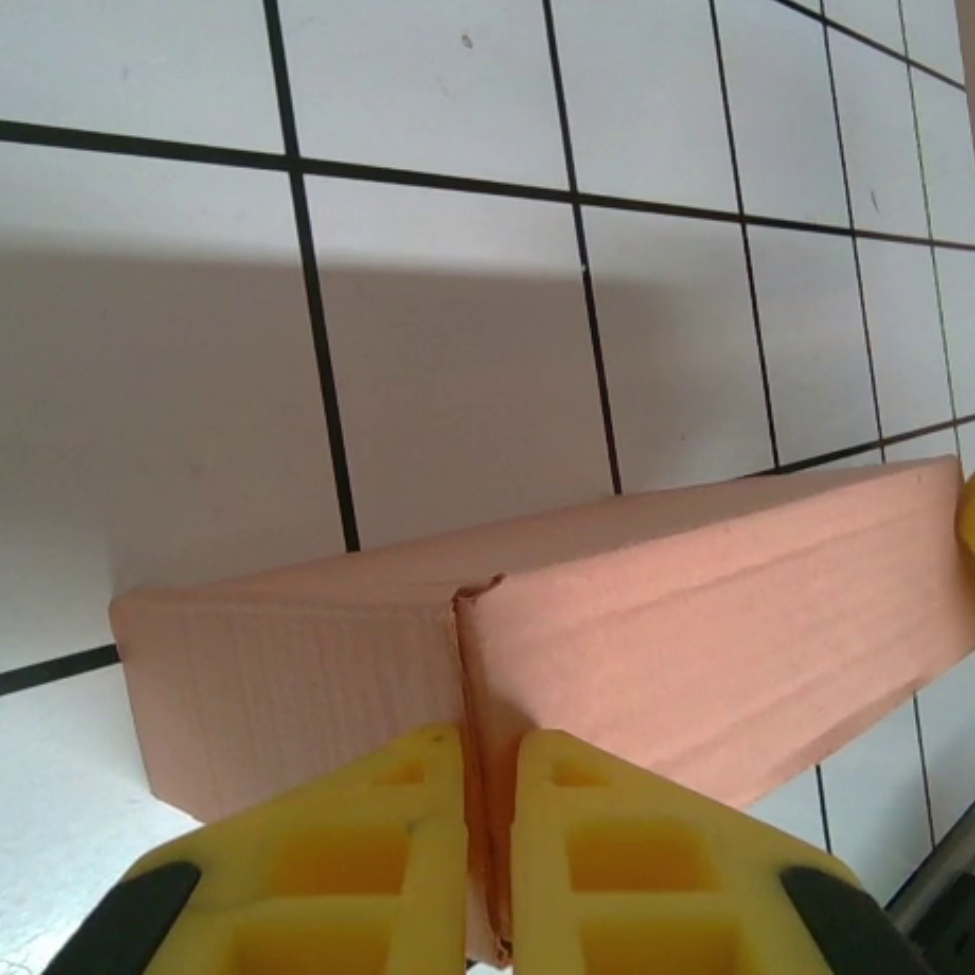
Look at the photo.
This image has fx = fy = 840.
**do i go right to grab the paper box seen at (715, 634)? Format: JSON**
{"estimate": true}

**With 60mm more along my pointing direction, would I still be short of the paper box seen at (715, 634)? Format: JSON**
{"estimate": false}

